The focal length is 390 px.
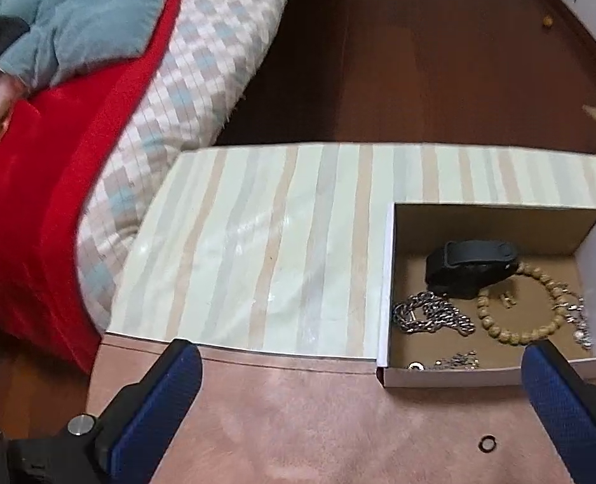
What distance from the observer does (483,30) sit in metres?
1.206

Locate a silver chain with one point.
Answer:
[429,315]

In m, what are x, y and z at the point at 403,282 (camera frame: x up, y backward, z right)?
(-0.033, -0.303, 0.084)

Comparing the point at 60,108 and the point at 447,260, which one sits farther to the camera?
the point at 60,108

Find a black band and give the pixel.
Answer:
(471, 265)

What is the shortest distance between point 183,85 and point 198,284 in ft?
1.001

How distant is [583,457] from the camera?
0.194ft

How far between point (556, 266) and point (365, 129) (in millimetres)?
807

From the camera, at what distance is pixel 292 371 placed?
0.286m

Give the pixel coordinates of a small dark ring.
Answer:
(487, 444)

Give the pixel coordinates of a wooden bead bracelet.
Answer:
(525, 312)

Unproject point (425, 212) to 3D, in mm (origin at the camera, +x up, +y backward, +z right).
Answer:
(21, -267, 90)

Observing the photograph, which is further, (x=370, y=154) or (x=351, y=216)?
(x=370, y=154)

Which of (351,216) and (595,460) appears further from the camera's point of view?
(351,216)

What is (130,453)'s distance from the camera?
0.070 metres

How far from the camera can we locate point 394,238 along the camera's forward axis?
27.1cm

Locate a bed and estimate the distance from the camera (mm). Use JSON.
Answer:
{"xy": [70, 84], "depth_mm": 525}

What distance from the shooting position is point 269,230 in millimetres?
357

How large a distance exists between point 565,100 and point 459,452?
3.887 ft

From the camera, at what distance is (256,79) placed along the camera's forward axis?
1.227 meters

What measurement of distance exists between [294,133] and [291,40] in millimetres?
546

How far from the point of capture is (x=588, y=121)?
0.897 metres
